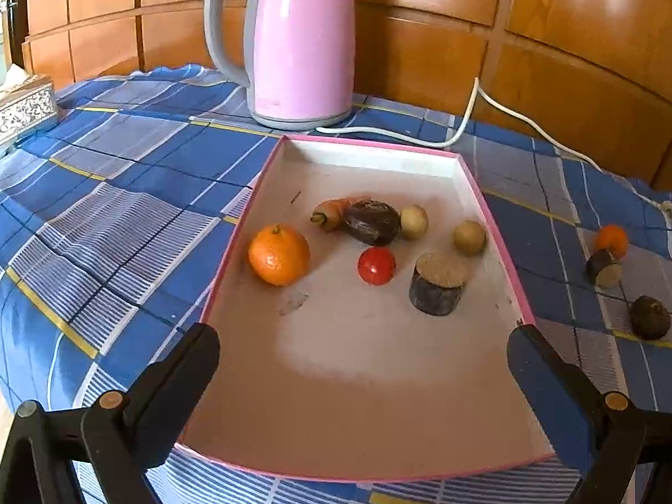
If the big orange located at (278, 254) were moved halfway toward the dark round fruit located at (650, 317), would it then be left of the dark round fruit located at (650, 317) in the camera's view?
Yes

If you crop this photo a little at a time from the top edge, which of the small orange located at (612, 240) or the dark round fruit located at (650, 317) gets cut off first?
The small orange

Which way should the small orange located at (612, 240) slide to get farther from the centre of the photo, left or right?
Right

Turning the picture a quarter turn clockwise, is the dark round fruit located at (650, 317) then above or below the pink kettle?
Below

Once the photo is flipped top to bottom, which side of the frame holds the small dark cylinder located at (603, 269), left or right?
Right

